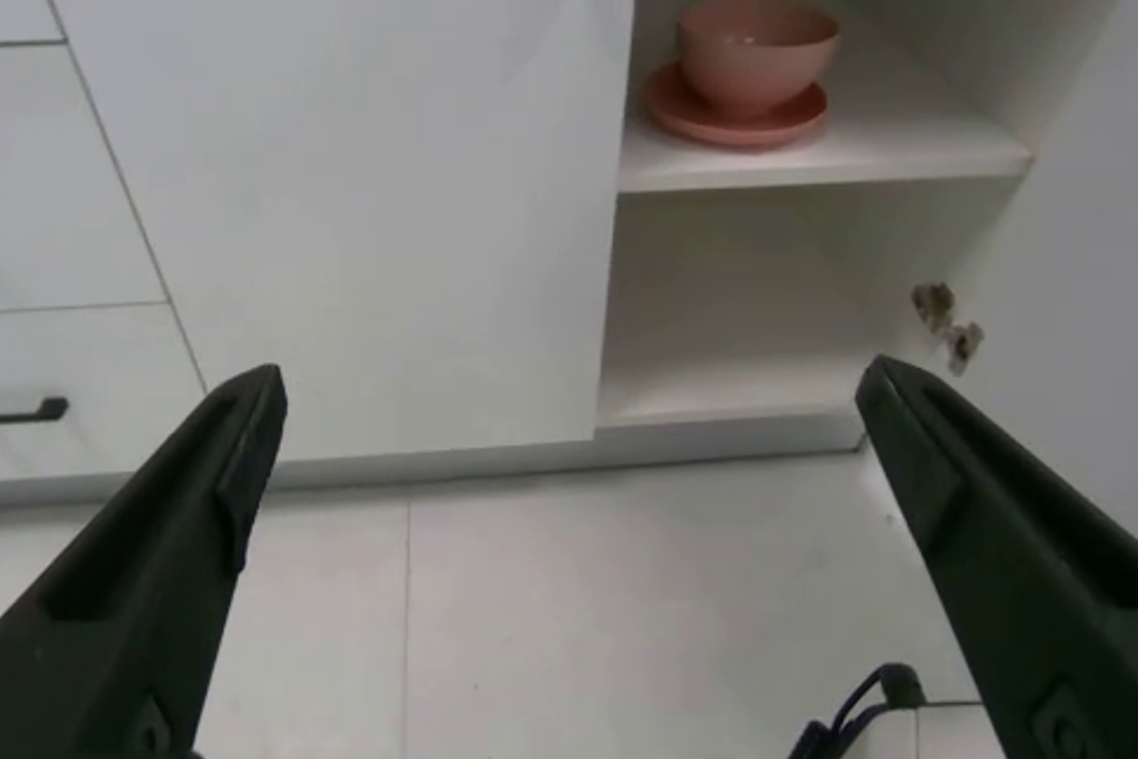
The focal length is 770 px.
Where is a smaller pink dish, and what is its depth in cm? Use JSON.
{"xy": [679, 109], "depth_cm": 69.4}
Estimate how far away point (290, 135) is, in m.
0.573
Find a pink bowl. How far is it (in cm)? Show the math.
Location: (743, 48)
Edge pixels: (682, 58), (832, 58)
Apparent span = 832 - 682 = 150 px
True span ≈ 13.0 cm
Distance from the camera = focal length · true span / apparent span = 770 · 13.0 / 150 = 66.7 cm
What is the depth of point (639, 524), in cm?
87.9
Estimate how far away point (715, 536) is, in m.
0.869
